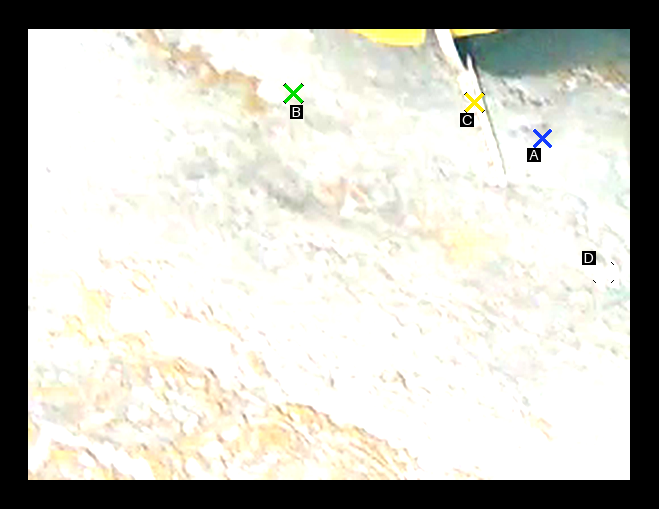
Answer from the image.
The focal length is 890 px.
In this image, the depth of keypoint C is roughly 16.3 cm.
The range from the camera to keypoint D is 16.9 cm.
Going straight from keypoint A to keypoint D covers 2.9 cm.
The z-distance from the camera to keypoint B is 16.2 cm.
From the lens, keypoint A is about 16.6 cm away.
